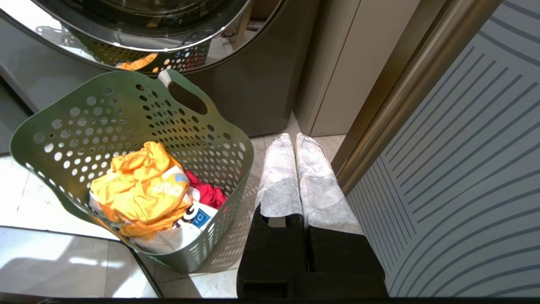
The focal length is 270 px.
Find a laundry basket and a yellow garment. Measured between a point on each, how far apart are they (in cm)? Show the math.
Laundry basket: pixel (122, 112), depth: about 64.6 cm
Yellow garment: pixel (143, 201), depth: about 62.1 cm
Difference across the image: about 21.5 cm
Depth difference = 64.6 - 62.1 = 2.5 cm
Total distance = sqrt(difference across the image^2 + depth difference^2) = sqrt(21.5^2 + 2.5^2) = 21.6 cm
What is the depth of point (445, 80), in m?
0.265
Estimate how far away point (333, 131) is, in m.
0.920
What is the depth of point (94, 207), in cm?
64.2
